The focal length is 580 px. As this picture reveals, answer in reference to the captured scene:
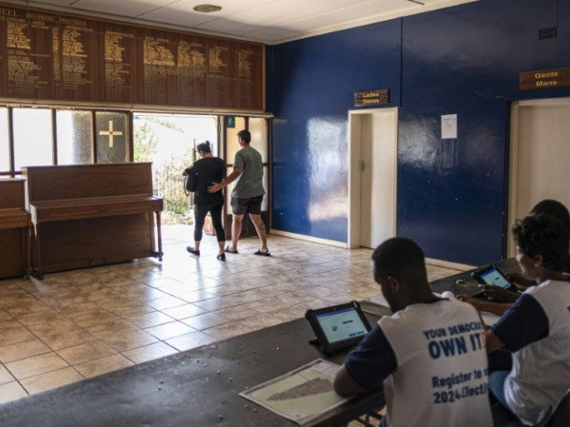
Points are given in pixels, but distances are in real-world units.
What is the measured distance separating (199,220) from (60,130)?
1942 mm

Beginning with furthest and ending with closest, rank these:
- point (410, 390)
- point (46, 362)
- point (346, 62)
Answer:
point (346, 62) > point (46, 362) > point (410, 390)

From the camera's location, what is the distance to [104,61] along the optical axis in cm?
716

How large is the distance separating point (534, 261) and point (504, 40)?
4629mm

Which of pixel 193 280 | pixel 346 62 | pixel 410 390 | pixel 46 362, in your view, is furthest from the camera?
pixel 346 62

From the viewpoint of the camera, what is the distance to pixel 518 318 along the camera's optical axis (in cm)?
185

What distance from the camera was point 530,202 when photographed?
619 cm

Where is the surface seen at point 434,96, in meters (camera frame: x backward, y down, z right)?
(-6.68, -1.35, 1.72)

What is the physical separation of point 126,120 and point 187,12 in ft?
5.08

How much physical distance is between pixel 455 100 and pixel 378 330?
537cm

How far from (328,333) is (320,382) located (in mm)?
325

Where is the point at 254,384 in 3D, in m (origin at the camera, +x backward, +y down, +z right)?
(-1.83, 0.54, -0.10)

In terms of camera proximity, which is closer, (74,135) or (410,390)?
(410,390)

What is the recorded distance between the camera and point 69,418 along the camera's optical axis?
1617 millimetres

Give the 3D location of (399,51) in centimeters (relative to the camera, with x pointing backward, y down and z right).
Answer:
(-701, -196, 138)

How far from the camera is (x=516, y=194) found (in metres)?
6.24

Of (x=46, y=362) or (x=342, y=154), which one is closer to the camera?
(x=46, y=362)

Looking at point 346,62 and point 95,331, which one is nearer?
point 95,331

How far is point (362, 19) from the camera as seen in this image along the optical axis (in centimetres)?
738

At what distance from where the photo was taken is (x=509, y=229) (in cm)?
627

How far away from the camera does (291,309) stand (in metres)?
5.08

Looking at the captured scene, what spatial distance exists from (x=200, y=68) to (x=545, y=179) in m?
4.66

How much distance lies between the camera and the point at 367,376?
1592mm
